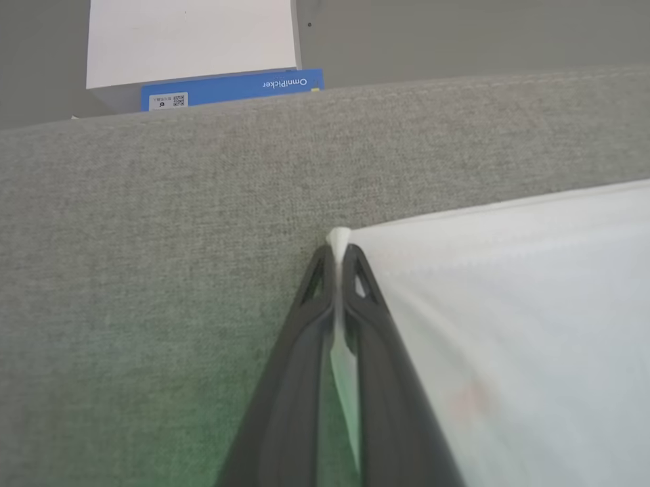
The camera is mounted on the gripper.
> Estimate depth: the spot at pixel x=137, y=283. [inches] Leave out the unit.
4.3
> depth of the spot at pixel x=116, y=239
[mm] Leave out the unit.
110
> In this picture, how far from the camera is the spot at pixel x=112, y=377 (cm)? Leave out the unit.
10.4
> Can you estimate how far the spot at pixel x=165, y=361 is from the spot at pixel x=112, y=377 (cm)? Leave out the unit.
1.8
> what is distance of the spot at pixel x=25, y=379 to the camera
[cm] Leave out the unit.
10.3
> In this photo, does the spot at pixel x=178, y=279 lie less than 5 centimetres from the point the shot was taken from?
No
